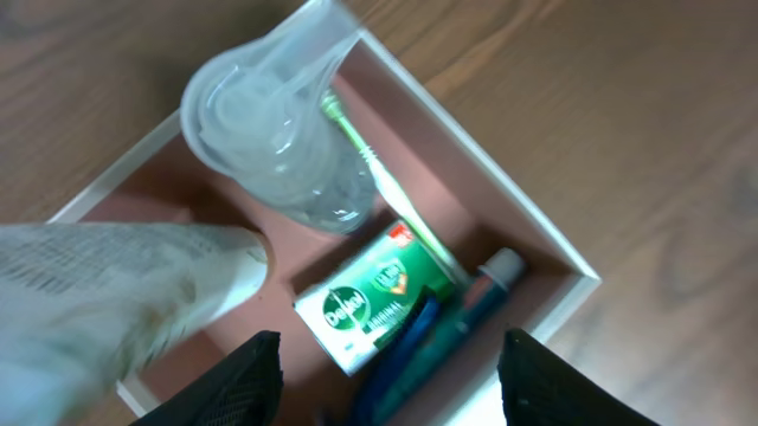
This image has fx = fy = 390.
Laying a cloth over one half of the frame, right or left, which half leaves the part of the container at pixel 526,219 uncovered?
Left.
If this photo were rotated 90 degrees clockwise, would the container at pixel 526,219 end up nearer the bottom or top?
Bottom.
